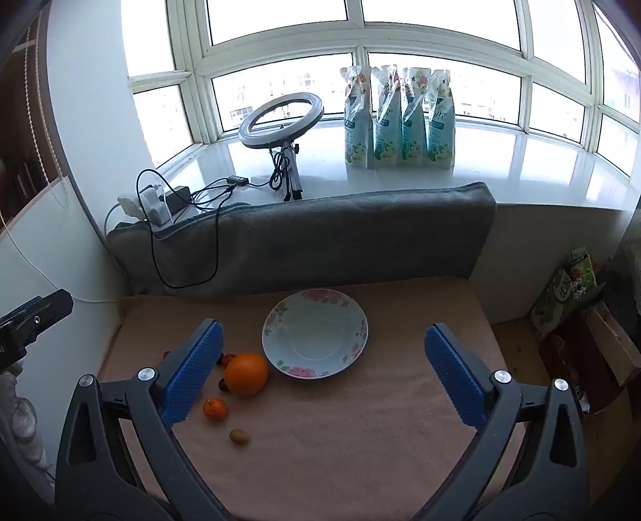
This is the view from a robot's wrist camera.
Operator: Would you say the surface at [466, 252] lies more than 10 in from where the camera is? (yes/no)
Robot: Yes.
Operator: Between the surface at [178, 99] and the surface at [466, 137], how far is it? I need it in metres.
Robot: About 1.141 m.
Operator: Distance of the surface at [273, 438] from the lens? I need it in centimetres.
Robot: About 27.6 cm.
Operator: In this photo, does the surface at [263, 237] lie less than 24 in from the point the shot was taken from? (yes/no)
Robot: Yes.
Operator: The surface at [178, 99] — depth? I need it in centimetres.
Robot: About 77.1 cm.
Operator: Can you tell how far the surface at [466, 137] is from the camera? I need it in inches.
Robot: About 26.4 in.
